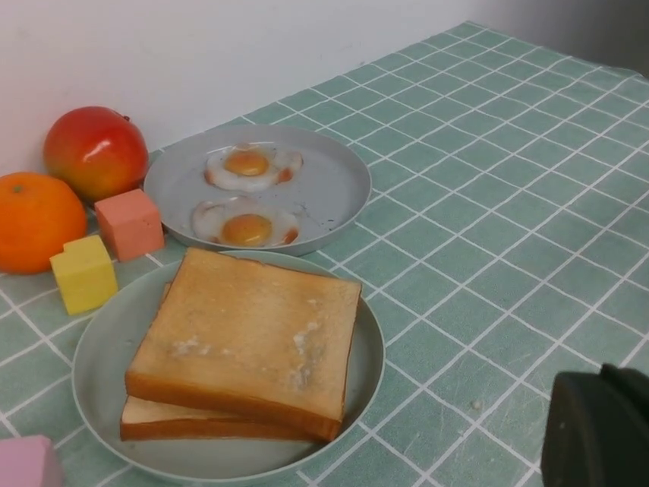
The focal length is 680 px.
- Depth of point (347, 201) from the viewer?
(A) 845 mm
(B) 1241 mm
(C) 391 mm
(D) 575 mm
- (D)
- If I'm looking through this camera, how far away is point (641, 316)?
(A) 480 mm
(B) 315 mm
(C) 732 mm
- (A)
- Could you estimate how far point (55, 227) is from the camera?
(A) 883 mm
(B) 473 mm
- (B)
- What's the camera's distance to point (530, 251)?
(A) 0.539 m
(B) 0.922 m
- (A)
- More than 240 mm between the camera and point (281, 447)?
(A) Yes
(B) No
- (A)
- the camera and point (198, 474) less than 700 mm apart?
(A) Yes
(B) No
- (A)
